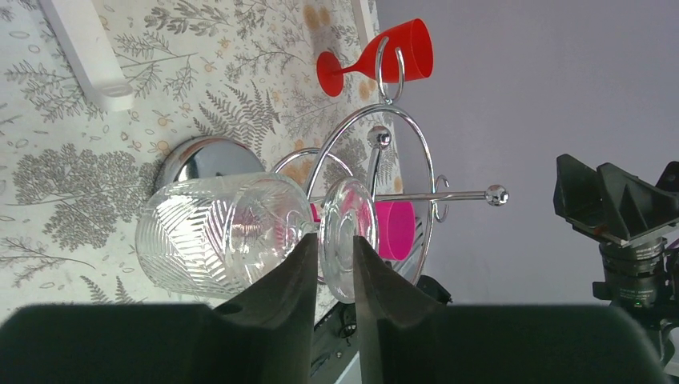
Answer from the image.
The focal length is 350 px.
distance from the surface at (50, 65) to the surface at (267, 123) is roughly 9.3 inches
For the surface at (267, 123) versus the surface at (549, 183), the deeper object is the surface at (549, 183).
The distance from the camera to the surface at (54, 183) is 10.8 inches.
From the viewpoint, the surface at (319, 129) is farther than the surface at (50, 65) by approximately 11.5 inches.
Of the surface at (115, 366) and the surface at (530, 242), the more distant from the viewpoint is the surface at (530, 242).
